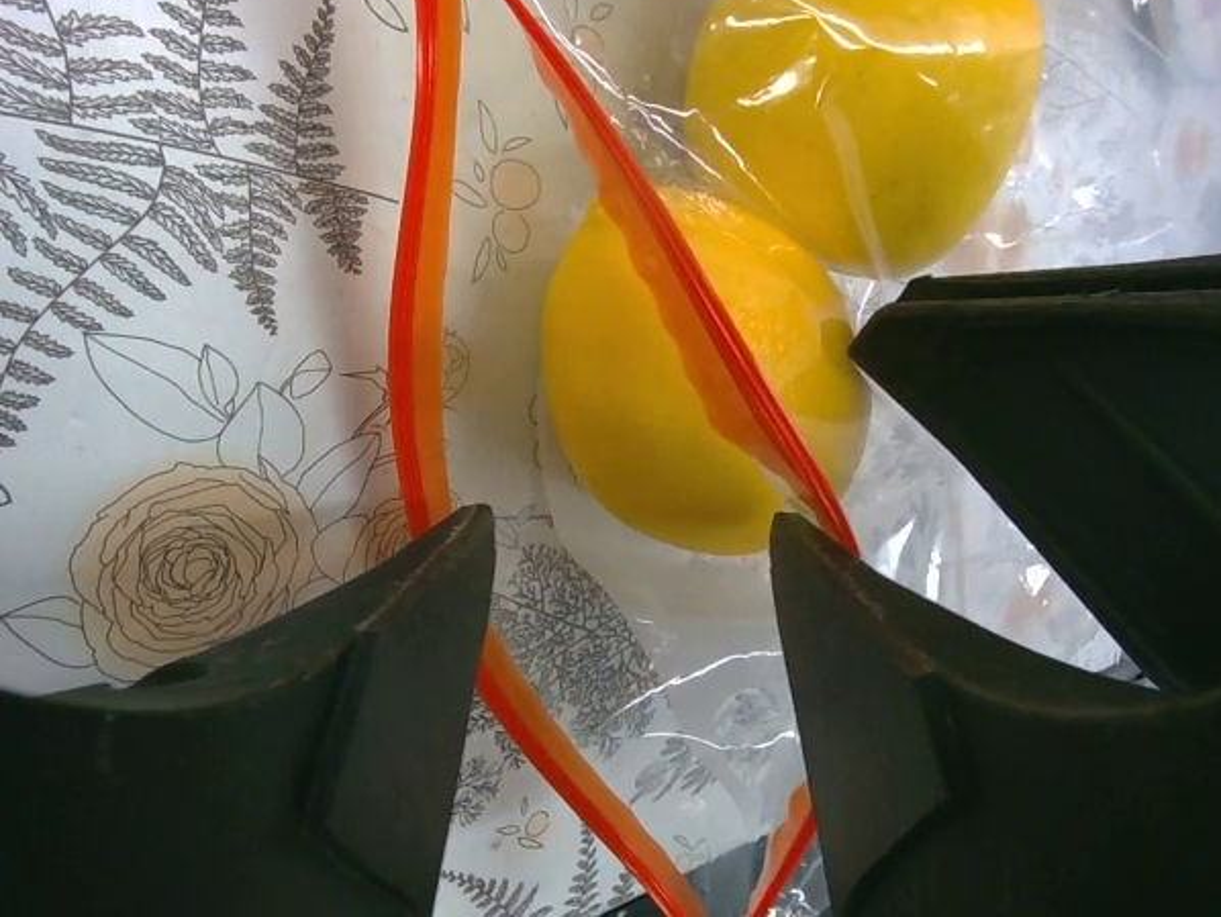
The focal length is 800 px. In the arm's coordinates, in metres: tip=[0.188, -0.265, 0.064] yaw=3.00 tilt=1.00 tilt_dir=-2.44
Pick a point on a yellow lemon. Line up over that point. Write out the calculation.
Yellow lemon: at (868, 68)
Spot straight below the gripper: (486, 485)
Error right in the picture ≈ 0.048 m
Error up in the picture ≈ 0.086 m
Picture right, in the arm's axes = (cos(yaw), sin(yaw)) = (cos(3.00), sin(3.00)) = (-0.990, 0.141)
Picture up, in the arm's axes = (-sin(yaw), cos(yaw)) = (-0.141, -0.990)
Move = error right × picture right + error up × picture up = 0.048 × (-0.990, 0.141) + 0.086 × (-0.141, -0.990) = (-0.060, -0.078) m
Goal = tip + move = (0.188, -0.265) + (-0.060, -0.078) = (0.128, -0.343) m
Distance to move = √((-0.060)² + (-0.078)²) = 0.098 m
Lined up before moving (within 0.02 m)? 0.098 ≥ 0.02, so no
